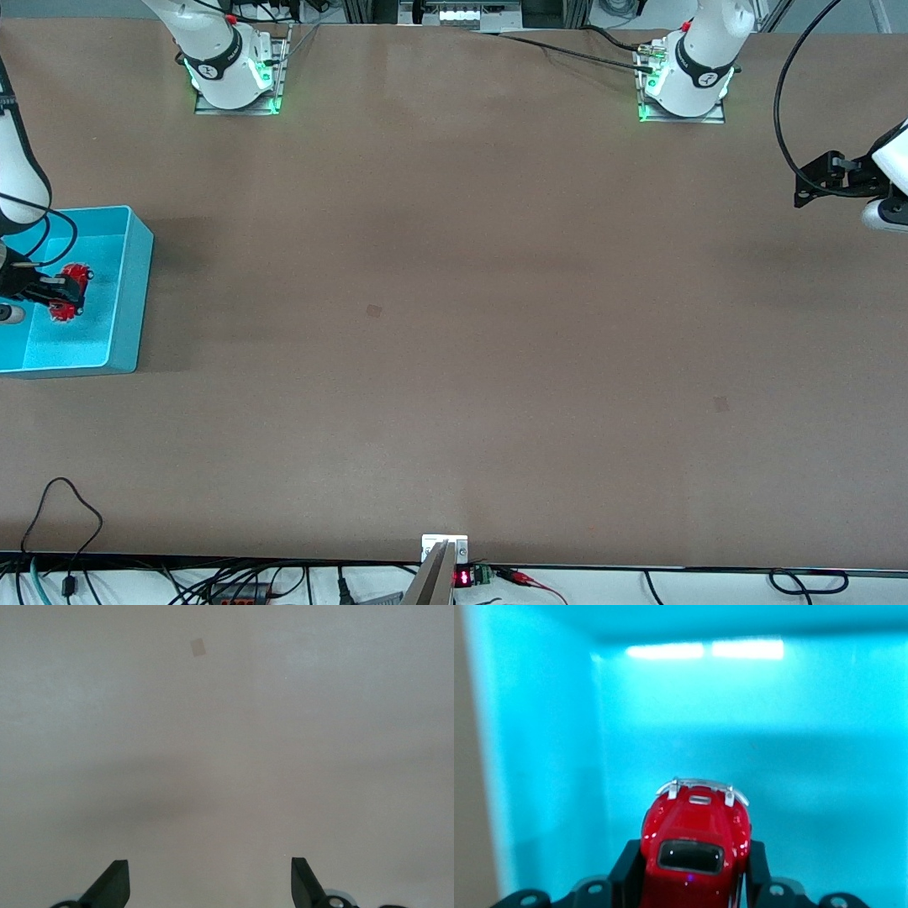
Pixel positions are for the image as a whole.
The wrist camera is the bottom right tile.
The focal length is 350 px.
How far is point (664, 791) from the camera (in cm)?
15.4
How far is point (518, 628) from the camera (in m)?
0.164
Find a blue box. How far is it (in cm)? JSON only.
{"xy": [537, 751], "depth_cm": 18.0}
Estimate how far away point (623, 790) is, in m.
0.250
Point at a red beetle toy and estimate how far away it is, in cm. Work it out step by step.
Pixel: (693, 863)
Opposite edges: (646, 863), (745, 868)
Size in pixels = sqrt((745 - 646)**2 + (868 - 863)**2) = 99 px
Actual size ~ 3.9 cm
Distance = focal length * actual size / size in pixels = 350 * 3.9 / 99 = 13.8 cm
